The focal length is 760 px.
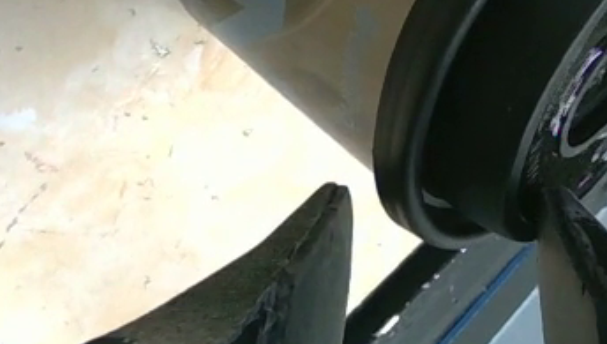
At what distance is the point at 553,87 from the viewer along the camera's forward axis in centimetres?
11.7

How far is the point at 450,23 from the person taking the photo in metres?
0.116

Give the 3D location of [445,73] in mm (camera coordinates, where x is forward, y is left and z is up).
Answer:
(122, -23, 16)

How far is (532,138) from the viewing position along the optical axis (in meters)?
0.122

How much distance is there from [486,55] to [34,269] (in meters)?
0.140

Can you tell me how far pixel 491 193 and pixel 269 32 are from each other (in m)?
0.056

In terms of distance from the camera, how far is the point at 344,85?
137 mm

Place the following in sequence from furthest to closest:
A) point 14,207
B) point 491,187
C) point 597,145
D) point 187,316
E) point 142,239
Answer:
point 142,239, point 14,207, point 597,145, point 491,187, point 187,316

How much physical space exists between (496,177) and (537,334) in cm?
46.8

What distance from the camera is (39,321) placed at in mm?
222

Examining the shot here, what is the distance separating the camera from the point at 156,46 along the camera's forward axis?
0.200 meters

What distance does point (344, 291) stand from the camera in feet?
0.452

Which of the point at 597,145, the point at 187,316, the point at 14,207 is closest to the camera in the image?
the point at 187,316

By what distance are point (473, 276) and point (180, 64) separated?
0.869 ft

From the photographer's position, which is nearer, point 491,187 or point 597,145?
point 491,187

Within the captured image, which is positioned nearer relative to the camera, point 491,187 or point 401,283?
point 491,187

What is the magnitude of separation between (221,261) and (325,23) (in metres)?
0.141

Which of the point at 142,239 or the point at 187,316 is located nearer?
the point at 187,316

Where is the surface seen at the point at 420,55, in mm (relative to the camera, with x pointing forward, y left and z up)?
(120, -19, 19)

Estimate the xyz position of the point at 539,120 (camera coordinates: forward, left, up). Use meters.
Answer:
(0.120, -0.038, 0.008)

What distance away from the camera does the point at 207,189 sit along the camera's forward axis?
0.241 meters

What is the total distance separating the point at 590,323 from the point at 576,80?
5.1 cm

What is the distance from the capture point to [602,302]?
85 mm
